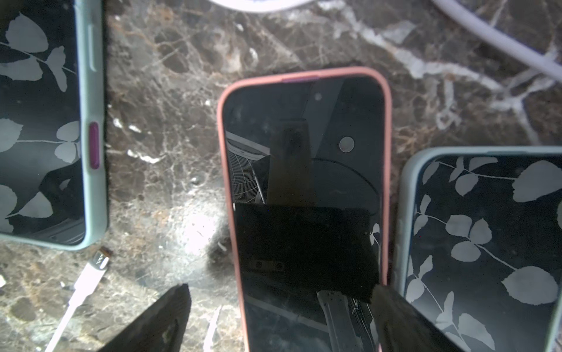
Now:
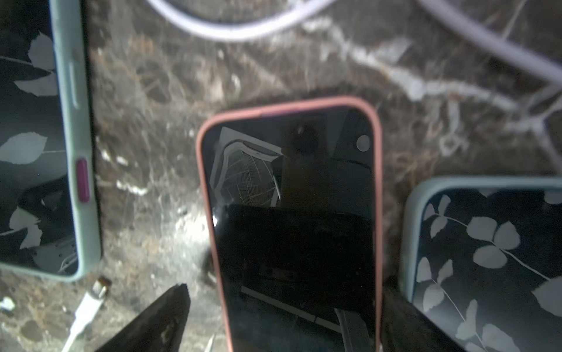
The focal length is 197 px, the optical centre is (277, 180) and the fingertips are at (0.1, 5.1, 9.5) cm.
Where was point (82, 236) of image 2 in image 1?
[90, 202]
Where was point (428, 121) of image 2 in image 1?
[426, 97]
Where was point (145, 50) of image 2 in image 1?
[165, 18]
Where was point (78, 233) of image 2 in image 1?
[86, 199]
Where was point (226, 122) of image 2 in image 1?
[248, 87]
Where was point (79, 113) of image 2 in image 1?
[95, 76]
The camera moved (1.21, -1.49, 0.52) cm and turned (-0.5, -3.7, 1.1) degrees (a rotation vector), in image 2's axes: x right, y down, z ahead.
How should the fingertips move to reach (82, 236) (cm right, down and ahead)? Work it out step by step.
Match in image 1: (90, 202)
Lens distortion: small, but non-square pixels can throw off triangulation
Depth by eye ≈ 9.9 cm
Right of the camera ≈ -9.9 cm
Down from the camera ≈ 2.6 cm
From the fingertips = (right, down, depth) - fingertips = (-9.9, 2.6, 9.9) - (0.1, 5.1, 9.5) = (-10.0, -2.5, 0.4) cm
Between the fingers? no
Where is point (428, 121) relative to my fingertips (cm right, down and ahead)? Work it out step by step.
Match in image 1: (426, 97)
Lens distortion: small, but non-square pixels can throw off triangulation
Depth by eye ≈ 8.0 cm
Right of the camera = (x - centre x) · depth / focal length = (428 - 277) · 8.0 / 197 = 6.1 cm
Down from the camera = (y - centre y) · depth / focal length = (121 - 180) · 8.0 / 197 = -2.4 cm
From the fingertips = (right, down, depth) - fingertips = (6.1, -2.4, 8.0) - (0.1, 5.1, 9.5) = (6.0, -7.5, -1.5) cm
Between the fingers? no
